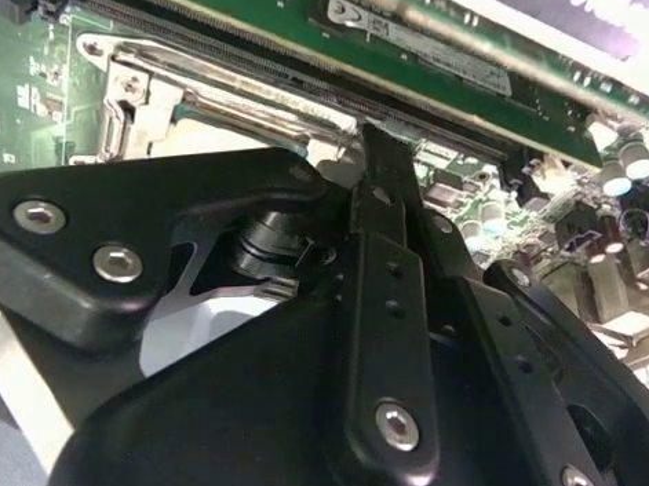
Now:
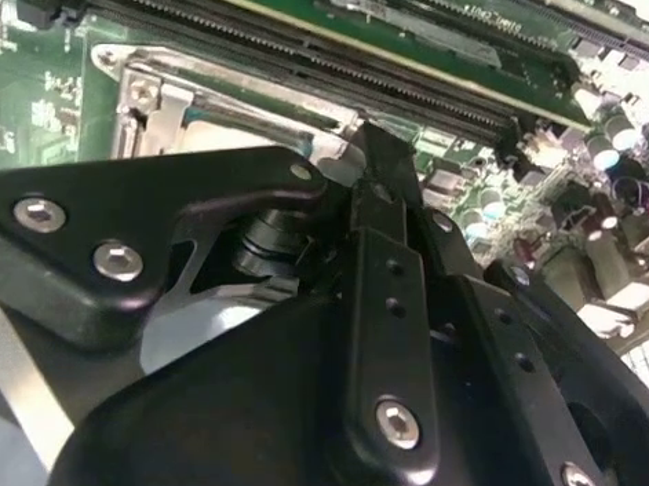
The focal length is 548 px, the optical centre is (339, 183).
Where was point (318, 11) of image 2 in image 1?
[313, 30]
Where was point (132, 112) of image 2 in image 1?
[120, 104]
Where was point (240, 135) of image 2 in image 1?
[233, 134]
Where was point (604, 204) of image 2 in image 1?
[611, 227]
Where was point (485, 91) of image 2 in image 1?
[491, 126]
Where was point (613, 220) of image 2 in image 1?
[618, 246]
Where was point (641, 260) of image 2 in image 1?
[643, 286]
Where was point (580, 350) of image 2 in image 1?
on the gripper
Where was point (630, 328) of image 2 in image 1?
[624, 352]
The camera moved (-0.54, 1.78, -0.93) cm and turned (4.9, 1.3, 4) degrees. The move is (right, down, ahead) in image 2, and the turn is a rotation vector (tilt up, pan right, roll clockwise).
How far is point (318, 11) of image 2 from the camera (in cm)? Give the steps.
In image 1: (313, 30)
Lens distortion: small
Corrected for the turn = (313, 30) rotated by (-4.9, -1.3, -4) degrees = (292, 82)
Disparity in y = 82 − 11 = 71 px
Pixels from centre = 82 − 183 = -101 px
Depth = (focal length × move down − pixels from centre × move ahead) / disparity = (548 × 1.78 − (-101) × (-0.93)) / 71 = (975.44 − 93.93) / 71 = 881.51 / 71 = 12.4 cm
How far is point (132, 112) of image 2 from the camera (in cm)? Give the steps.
In image 1: (120, 104)
Lens distortion: small
Corrected for the turn = (120, 104) rotated by (-4.9, -1.3, -4) degrees = (104, 167)
Disparity in y = 167 − 112 = 55 px
Pixels from centre = 167 − 183 = -16 px
Depth = (focal length × move down − pixels from centre × move ahead) / disparity = (548 × 1.78 − (-16) × (-0.93)) / 55 = (975.44 − 14.88) / 55 = 960.56 / 55 = 17.5 cm
